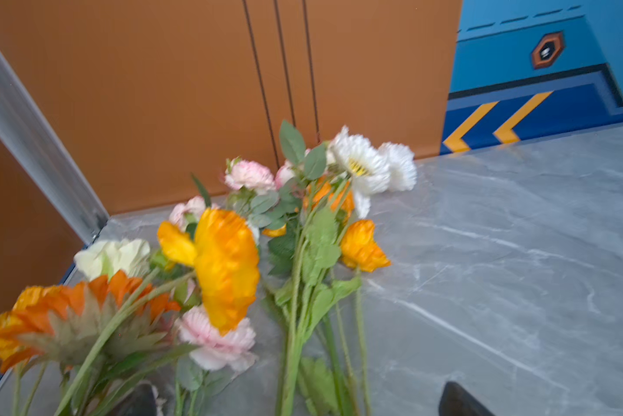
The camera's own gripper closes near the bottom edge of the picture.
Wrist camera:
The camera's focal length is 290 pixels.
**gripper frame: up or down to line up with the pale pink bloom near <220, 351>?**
down

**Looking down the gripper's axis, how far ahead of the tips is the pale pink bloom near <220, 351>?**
approx. 10.5 cm

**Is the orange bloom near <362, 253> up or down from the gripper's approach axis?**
down

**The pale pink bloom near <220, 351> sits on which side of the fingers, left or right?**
left

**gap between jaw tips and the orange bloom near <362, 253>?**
approx. 20.5 cm

